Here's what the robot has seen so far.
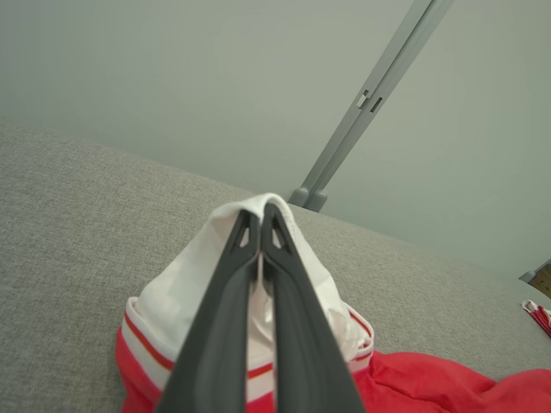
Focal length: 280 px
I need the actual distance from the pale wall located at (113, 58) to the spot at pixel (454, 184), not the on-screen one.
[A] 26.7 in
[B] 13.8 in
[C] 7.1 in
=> A
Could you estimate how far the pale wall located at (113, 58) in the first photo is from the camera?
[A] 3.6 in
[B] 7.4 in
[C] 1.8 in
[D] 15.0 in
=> D
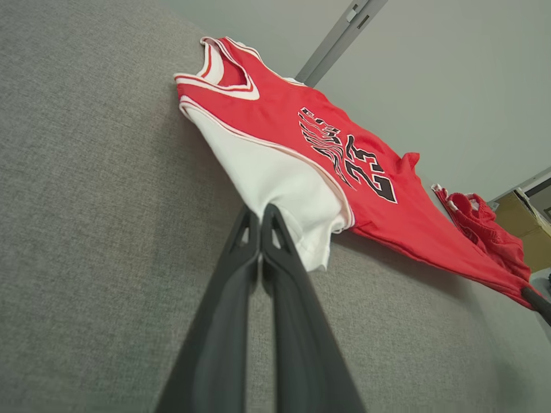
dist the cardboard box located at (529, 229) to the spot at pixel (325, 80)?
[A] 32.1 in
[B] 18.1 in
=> A
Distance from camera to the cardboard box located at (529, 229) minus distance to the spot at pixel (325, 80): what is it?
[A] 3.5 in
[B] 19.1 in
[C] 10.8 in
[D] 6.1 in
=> C
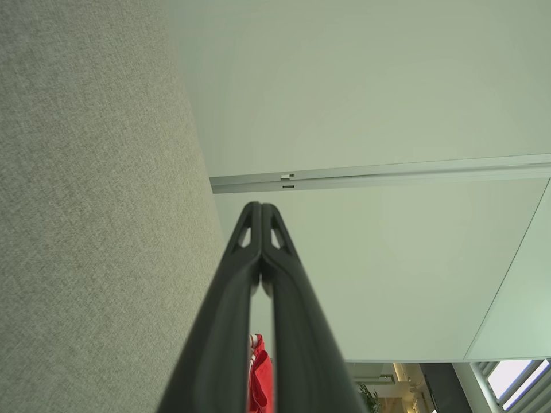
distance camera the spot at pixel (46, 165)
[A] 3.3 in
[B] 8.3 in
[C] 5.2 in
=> C
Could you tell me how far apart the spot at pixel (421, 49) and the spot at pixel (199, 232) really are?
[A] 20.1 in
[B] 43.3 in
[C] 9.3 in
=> A
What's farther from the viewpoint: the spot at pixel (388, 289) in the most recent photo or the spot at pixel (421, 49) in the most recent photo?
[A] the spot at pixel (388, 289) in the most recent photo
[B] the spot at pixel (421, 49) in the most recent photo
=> A
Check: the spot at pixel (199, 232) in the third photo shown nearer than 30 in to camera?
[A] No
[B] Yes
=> B
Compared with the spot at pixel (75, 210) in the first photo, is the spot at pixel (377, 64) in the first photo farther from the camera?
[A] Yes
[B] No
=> A
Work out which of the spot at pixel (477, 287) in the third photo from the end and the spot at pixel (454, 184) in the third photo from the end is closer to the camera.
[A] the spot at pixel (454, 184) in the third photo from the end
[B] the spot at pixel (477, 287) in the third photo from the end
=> B
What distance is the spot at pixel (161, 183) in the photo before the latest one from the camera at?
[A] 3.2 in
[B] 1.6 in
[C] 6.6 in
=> C
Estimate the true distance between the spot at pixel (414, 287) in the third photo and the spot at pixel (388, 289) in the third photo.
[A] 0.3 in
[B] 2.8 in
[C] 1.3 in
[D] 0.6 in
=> B
